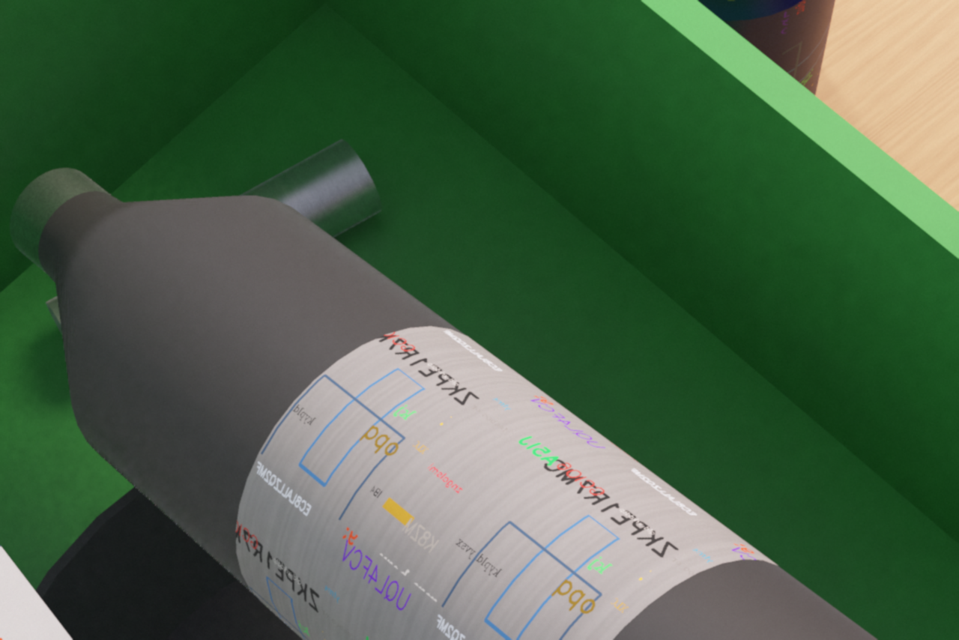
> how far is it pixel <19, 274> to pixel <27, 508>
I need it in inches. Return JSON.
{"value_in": 3.2}
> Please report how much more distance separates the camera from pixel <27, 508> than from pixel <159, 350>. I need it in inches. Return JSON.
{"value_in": 5.9}
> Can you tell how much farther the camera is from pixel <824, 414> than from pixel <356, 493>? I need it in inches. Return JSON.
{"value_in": 7.7}
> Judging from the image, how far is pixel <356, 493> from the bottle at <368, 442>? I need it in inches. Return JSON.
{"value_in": 0.5}
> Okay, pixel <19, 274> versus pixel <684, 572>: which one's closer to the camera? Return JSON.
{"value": "pixel <684, 572>"}
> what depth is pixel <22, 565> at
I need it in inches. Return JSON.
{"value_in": 32.4}
